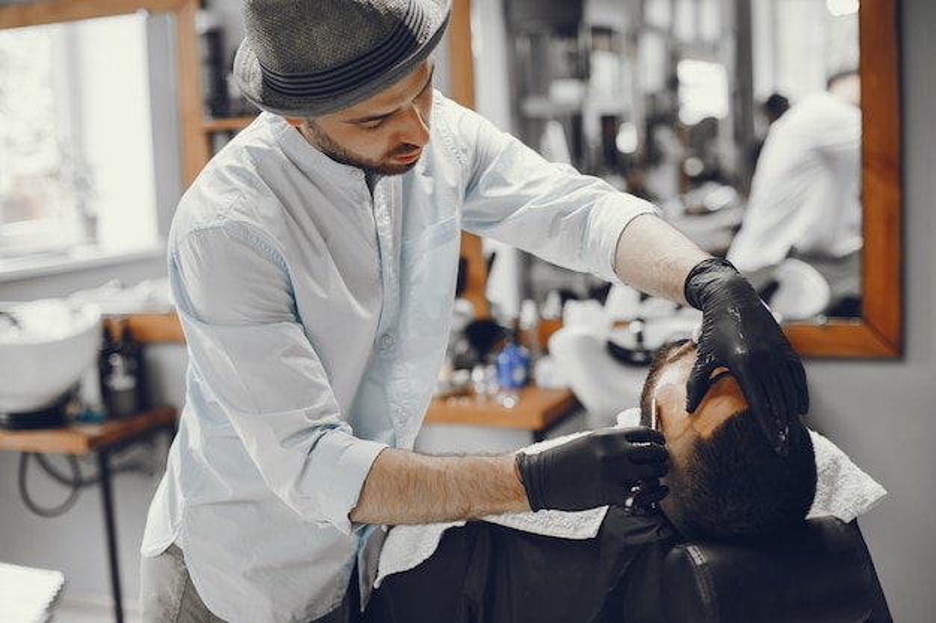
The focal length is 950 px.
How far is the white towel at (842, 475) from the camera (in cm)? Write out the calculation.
Edge pixels: (816, 431), (816, 518)
Actual size ≈ 13.1 cm
Size in pixels = 518 - 431 = 87 px
Depth = focal length * actual size / size in pixels = 950 * 13.1 / 87 = 143.0 cm
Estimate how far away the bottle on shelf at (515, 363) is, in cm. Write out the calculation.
Edge pixels: (513, 320), (513, 406)
Actual size ≈ 25.4 cm
Size in pixels = 406 - 320 = 86 px
Depth = focal length * actual size / size in pixels = 950 * 25.4 / 86 = 280.6 cm
